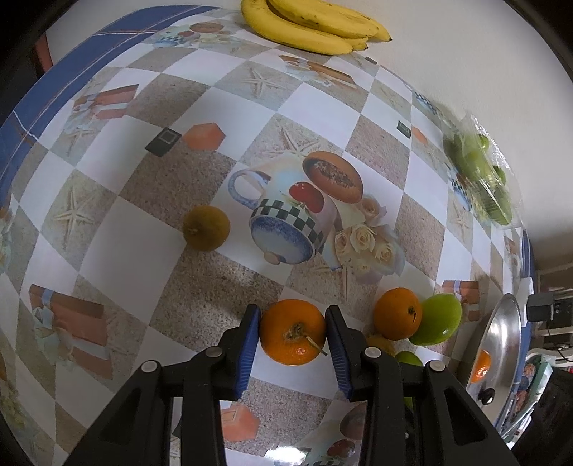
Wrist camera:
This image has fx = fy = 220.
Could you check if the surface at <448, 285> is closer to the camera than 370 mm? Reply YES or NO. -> YES.
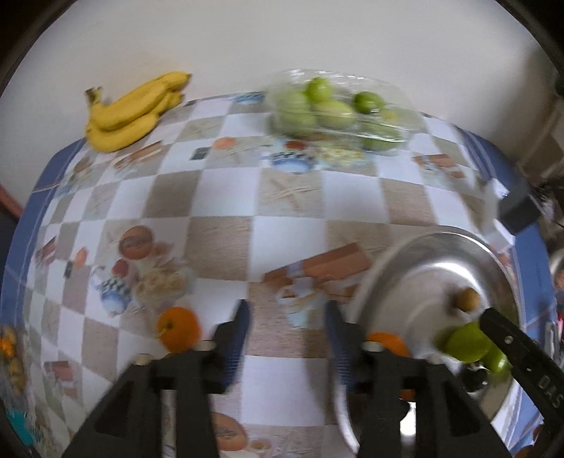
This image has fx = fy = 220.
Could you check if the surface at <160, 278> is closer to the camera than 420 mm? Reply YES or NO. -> YES.
